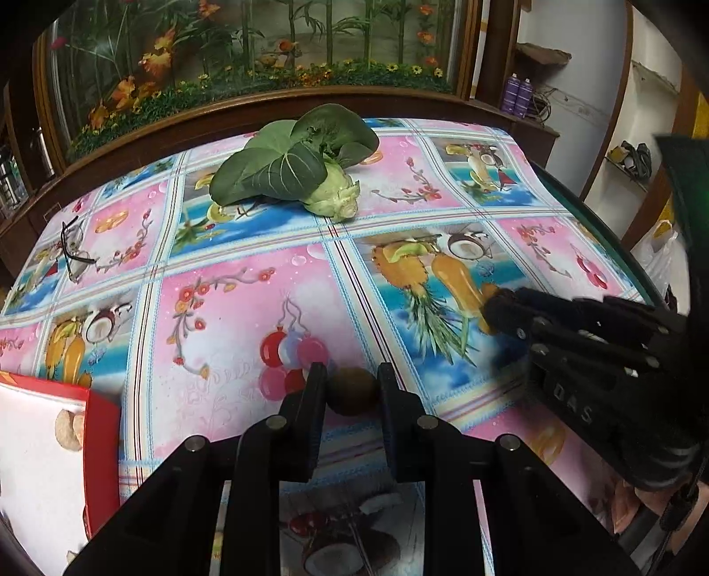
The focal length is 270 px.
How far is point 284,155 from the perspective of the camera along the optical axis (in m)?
0.173

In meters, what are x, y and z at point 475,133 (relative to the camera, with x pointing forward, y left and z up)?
(0.294, -0.169, 0.227)

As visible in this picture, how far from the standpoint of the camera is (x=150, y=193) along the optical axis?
21.3cm

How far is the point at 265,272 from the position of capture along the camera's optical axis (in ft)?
0.535

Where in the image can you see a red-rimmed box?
(102, 443)

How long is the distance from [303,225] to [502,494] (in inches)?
7.65

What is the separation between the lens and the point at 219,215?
8.02 inches

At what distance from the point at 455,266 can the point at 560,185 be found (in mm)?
296

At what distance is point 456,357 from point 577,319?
0.073m

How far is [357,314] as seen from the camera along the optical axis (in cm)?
14.6

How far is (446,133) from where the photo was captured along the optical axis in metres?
0.283

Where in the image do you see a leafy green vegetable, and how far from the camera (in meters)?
(301,168), 0.170 meters

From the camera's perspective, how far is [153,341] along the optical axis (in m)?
0.128

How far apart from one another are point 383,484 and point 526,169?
400 millimetres

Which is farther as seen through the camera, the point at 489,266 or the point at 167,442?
the point at 489,266

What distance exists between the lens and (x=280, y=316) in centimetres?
14.4

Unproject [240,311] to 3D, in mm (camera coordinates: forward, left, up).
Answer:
(144, 62, -6)

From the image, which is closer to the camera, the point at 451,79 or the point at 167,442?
the point at 167,442

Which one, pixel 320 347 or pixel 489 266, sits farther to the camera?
pixel 489 266

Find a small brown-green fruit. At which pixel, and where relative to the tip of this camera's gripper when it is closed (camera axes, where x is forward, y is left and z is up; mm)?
(352, 392), offset (-28, -1, -1)
